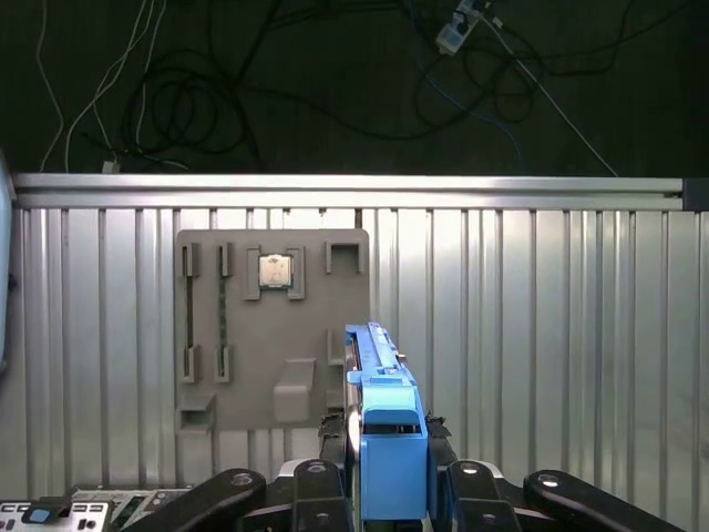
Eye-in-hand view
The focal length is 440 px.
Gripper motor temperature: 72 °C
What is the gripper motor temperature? 72 °C
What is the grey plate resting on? The grey plate is resting on the ribbed metal table.
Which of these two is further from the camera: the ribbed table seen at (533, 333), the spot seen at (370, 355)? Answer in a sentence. The ribbed table is further.
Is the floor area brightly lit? No, the floor beyond the table is dark.
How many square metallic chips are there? There is one square metallic chip.
